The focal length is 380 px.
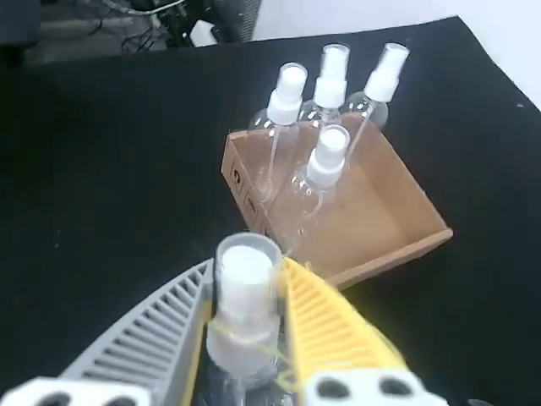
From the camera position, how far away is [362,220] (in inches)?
15.16

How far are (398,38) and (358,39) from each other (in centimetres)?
6.6

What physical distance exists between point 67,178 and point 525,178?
510 mm

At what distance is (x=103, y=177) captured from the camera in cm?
35.3

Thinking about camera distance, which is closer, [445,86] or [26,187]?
[26,187]

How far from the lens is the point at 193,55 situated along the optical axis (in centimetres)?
45.0

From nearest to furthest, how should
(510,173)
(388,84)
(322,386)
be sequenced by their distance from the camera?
(322,386) < (388,84) < (510,173)

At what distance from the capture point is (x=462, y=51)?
1.906 feet

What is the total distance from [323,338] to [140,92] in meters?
0.376

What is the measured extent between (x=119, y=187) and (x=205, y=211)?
0.081 metres

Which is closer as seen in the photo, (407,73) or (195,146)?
(195,146)

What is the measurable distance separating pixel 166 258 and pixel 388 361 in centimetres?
26.8

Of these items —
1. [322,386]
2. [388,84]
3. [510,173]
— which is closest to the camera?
[322,386]

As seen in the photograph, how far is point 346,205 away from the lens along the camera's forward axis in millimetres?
391

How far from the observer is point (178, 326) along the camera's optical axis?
0.095m

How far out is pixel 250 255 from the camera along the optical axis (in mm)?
124

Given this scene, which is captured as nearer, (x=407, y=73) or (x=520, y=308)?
(x=520, y=308)

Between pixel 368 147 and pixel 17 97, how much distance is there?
1.171 feet

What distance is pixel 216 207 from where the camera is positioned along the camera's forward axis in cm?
35.8

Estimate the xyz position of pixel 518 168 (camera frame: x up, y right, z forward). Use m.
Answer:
(0.037, 0.317, 0.475)

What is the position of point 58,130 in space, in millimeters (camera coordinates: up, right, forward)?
(65, -193, 368)

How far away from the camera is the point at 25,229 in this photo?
316 mm

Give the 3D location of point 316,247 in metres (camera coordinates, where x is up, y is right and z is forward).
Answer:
(-0.046, 0.052, 0.361)
